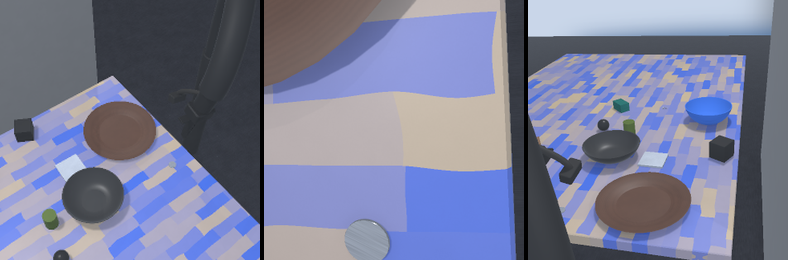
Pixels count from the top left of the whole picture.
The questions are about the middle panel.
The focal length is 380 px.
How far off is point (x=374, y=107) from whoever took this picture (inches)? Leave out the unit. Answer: 7.2
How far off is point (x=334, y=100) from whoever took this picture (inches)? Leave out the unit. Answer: 7.4
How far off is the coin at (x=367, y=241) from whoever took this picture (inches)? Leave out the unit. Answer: 7.8
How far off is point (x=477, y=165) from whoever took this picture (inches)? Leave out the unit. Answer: 6.8
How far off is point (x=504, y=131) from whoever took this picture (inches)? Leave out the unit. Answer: 6.5
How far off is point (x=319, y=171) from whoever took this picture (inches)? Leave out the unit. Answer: 7.8
